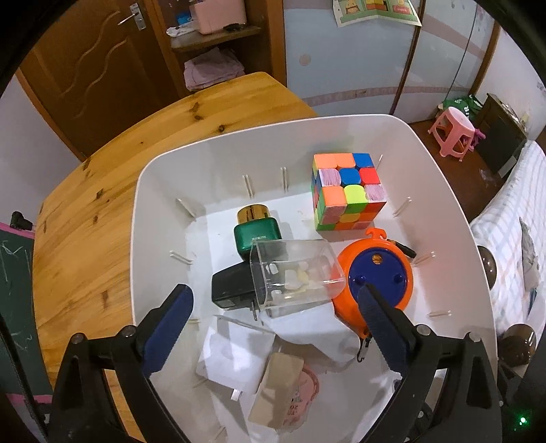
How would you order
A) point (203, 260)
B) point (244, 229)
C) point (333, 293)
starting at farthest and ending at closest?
1. point (203, 260)
2. point (244, 229)
3. point (333, 293)

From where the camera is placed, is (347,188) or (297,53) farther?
(297,53)

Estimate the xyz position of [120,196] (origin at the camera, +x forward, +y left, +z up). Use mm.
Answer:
(256, 234, 48)

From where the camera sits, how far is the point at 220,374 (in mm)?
133

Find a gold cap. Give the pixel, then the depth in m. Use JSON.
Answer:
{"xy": [253, 213], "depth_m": 0.183}

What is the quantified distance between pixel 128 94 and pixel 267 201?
4.292ft

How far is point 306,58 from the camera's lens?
23.30 inches

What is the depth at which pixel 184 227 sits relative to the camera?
0.21m

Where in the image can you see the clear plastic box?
(293,273)

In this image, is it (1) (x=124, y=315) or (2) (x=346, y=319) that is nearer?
(2) (x=346, y=319)

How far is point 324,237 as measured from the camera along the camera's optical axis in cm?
20.7

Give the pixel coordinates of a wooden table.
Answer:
(85, 218)

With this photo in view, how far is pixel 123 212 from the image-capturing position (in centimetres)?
24.3

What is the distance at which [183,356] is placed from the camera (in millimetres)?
135

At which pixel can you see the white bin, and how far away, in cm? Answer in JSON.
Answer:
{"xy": [160, 211], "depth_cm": 16.9}

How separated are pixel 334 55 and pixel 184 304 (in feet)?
3.07

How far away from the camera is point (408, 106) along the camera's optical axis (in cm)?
103.3

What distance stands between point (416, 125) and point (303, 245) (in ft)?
5.70

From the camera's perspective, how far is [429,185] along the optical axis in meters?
0.15

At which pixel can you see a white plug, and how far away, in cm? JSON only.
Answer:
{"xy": [235, 354], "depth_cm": 14.0}

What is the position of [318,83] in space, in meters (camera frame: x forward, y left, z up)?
(0.721, -0.192, 0.612)

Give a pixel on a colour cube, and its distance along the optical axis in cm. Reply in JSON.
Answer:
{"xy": [346, 193], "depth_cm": 16.2}

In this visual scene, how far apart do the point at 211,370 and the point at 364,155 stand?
232mm
